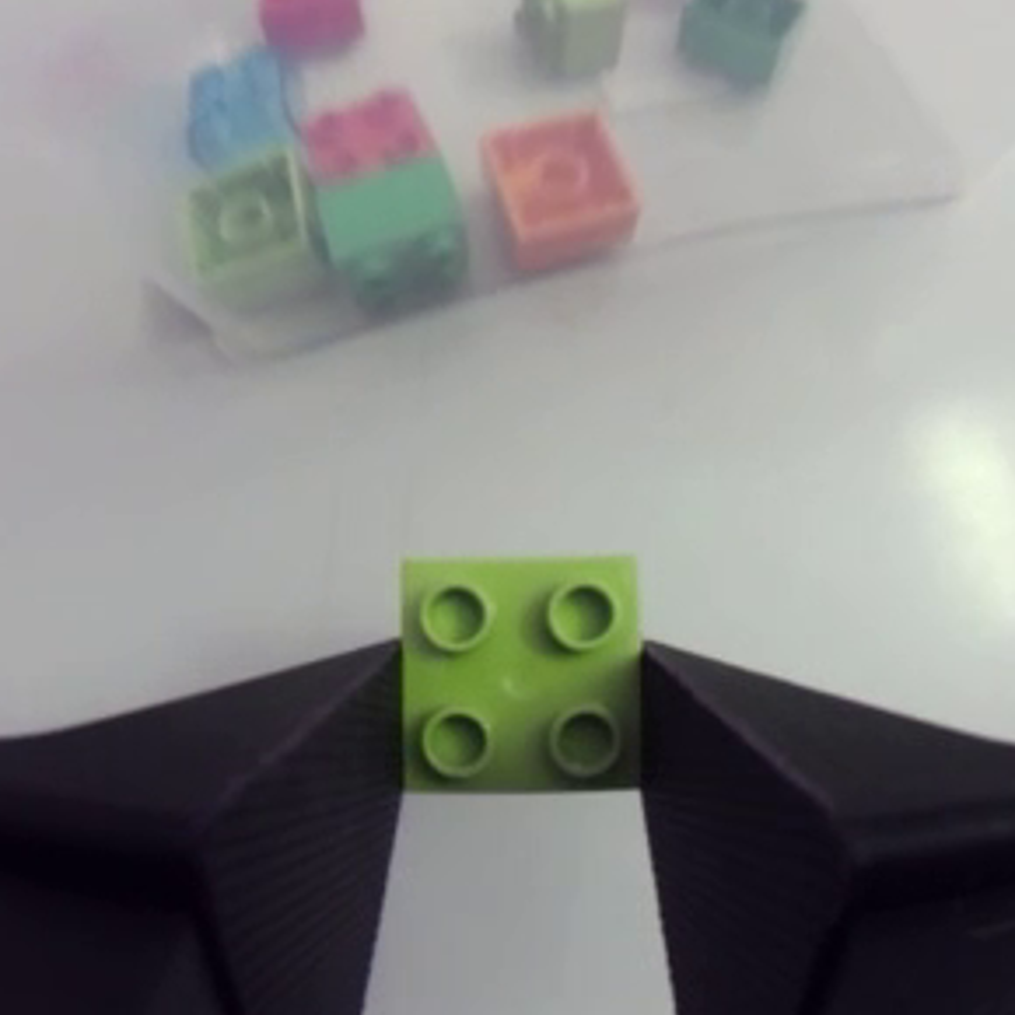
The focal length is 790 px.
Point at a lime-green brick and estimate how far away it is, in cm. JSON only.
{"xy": [253, 257], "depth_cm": 15.1}
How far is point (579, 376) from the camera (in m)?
0.194
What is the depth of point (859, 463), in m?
0.186
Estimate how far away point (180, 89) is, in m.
0.096
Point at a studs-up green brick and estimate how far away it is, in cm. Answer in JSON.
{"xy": [519, 677], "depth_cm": 10.2}
